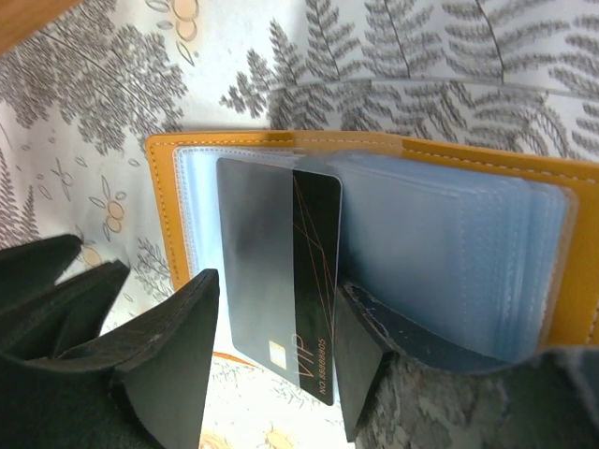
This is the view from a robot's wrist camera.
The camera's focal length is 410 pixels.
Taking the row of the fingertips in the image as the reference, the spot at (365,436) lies below it.
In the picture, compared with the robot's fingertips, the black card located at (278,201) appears higher.
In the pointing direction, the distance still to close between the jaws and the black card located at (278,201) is 1 centimeter.
